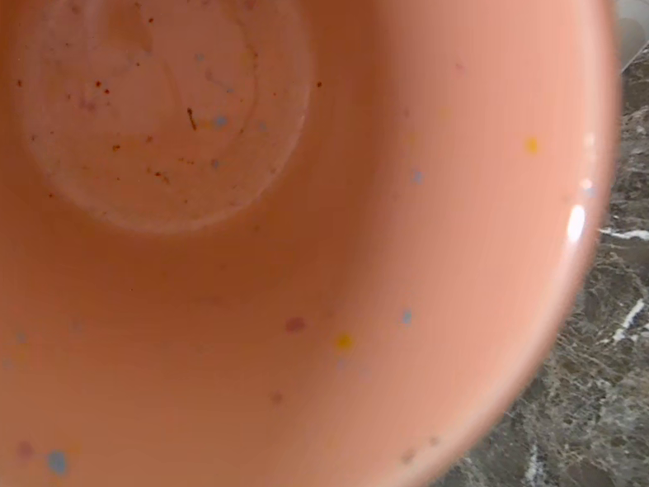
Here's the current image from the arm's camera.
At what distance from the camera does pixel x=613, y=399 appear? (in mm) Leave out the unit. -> 493
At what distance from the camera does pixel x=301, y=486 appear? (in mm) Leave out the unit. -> 70
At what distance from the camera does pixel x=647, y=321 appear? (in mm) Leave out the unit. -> 508
